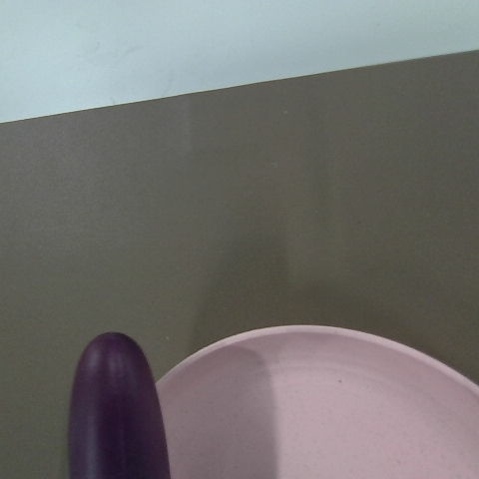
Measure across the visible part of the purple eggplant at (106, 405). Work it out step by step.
Actual size ≈ 3.7 cm
Opposite edges: (71, 405), (159, 405)
Apparent size = 159 − 71 = 88 px
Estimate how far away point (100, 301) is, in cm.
26.7
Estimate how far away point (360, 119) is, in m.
0.231
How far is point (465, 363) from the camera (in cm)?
20.3
